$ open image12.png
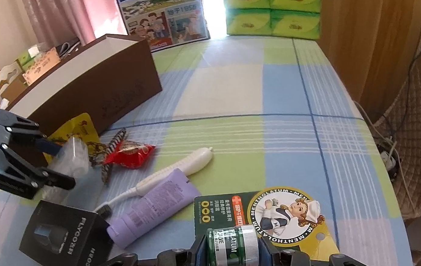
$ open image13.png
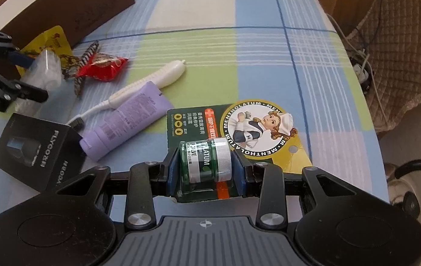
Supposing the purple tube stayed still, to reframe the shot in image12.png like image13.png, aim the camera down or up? down
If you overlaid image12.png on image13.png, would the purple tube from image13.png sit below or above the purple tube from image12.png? above
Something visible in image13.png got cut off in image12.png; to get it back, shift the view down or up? down
